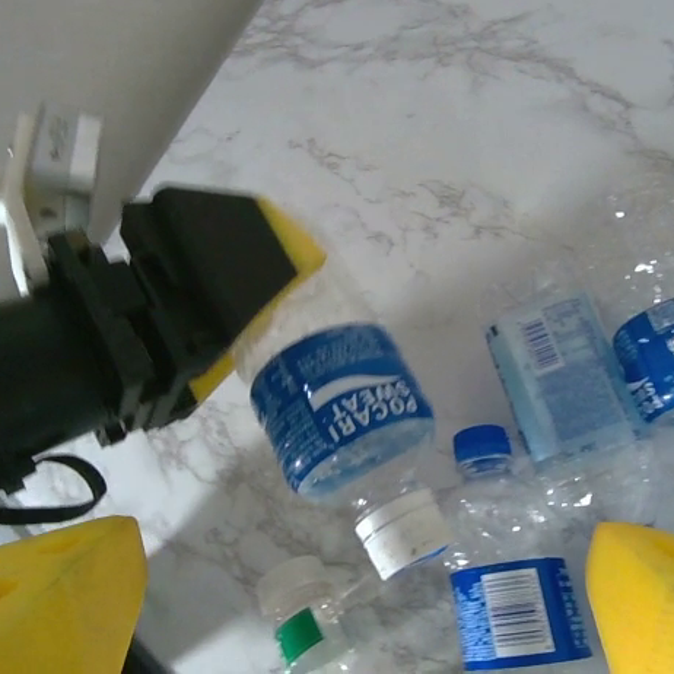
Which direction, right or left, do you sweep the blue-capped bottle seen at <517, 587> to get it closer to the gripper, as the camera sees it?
left
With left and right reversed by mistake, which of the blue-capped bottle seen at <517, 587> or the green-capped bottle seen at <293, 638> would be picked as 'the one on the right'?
the green-capped bottle
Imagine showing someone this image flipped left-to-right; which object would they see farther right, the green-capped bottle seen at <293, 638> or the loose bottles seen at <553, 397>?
the green-capped bottle
